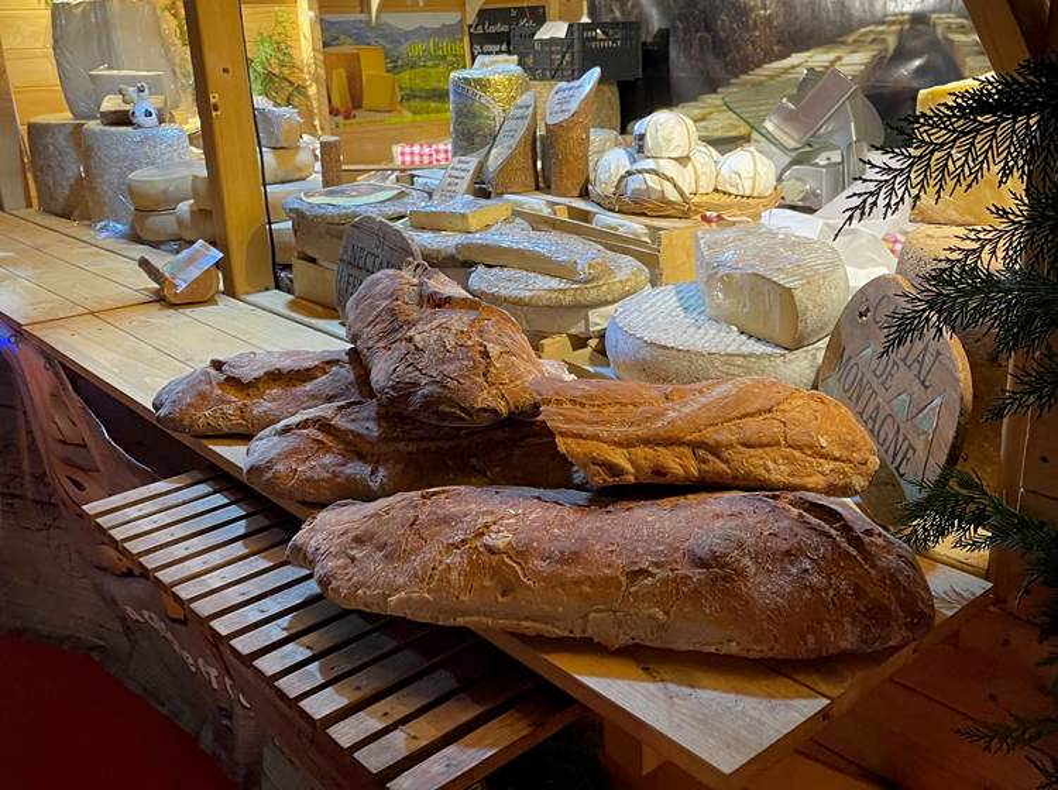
> I'm trying to tell which is farther from the camera, the plastic wrapped cheese at 772,284 or the black plastic crate at 581,51. Answer in a sentence.
Of the plastic wrapped cheese at 772,284 and the black plastic crate at 581,51, the more remote from the camera is the black plastic crate.
> what length is the wicker basket
A rough figure will do. Answer in a sentence.
The longest measurement of the wicker basket is around 0.3 m.
> Let me know the depth of the wicker basket. A rough figure will do. Answer in a sentence.
The range from the camera to the wicker basket is 3.0 m.
> how long is the thing, the plastic wrapped cheese at 772,284
A rough figure will do. Answer in a sentence.
Judging from the image, the plastic wrapped cheese at 772,284 is about 0.2 m long.
